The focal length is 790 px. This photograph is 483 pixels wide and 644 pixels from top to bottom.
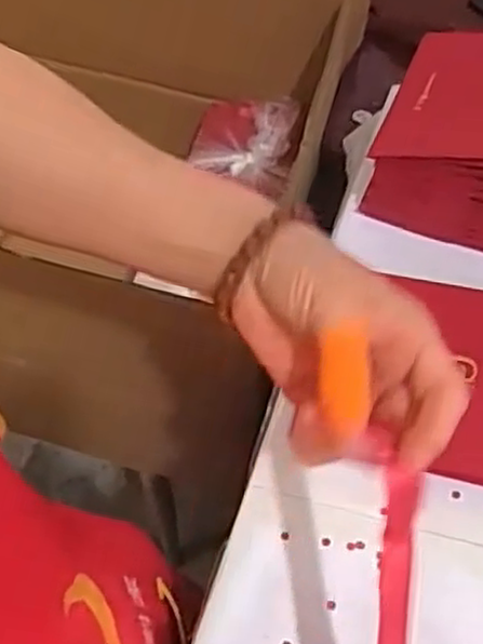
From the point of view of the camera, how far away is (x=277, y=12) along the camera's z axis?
826 mm

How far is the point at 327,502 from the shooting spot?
463 mm

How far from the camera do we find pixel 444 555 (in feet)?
1.461

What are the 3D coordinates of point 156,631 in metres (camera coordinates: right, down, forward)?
(-0.048, 0.175, 0.437)

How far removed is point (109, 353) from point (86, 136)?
1.102 feet

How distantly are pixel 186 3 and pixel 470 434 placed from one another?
2.008ft

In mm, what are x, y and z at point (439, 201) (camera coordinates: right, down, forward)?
(138, -83, 556)

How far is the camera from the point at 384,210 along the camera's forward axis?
581 millimetres

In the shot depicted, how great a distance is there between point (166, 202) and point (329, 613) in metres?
0.242

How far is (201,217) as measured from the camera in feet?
1.117

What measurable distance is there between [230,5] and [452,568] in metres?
0.639

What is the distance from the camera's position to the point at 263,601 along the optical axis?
1.412 ft

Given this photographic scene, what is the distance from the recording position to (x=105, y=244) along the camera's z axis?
35.7cm

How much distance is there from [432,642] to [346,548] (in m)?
0.067

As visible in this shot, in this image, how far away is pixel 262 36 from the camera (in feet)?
2.811

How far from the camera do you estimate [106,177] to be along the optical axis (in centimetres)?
33.6

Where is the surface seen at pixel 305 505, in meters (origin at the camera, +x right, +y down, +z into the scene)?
(0.038, 0.109, 0.462)
